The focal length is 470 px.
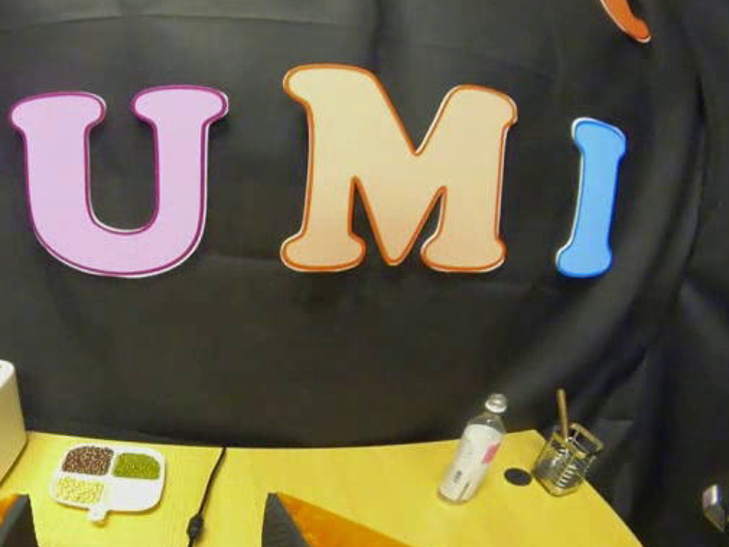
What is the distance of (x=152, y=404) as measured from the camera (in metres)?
0.611

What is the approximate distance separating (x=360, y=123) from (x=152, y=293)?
0.392m

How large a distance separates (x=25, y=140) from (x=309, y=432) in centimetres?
66.2

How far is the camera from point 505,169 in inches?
26.64

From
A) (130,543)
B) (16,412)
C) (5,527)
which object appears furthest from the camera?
(16,412)

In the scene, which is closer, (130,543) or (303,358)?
(130,543)

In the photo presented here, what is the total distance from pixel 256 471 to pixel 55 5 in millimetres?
854

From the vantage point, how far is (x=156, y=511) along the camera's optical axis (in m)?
0.469

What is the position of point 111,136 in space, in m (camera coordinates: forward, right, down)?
(0.521, -0.317, -0.216)

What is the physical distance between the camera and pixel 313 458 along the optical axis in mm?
684

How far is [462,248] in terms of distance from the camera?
681 millimetres

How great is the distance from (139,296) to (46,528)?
1.240 feet

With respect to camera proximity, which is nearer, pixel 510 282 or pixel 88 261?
pixel 88 261

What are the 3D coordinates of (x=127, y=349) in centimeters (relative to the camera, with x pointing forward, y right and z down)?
(58.4, -33.2, 12.6)

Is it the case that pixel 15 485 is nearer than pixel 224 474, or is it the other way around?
pixel 15 485

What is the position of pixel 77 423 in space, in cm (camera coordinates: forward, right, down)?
(58.5, -43.2, 27.7)

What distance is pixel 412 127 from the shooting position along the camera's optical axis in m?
0.629

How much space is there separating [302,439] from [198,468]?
175 millimetres

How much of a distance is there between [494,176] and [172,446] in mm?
677

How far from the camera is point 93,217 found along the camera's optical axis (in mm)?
532

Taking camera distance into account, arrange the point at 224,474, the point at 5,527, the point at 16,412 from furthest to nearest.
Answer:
1. the point at 224,474
2. the point at 16,412
3. the point at 5,527

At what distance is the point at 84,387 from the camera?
1.896 ft

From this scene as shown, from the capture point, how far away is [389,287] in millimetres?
667
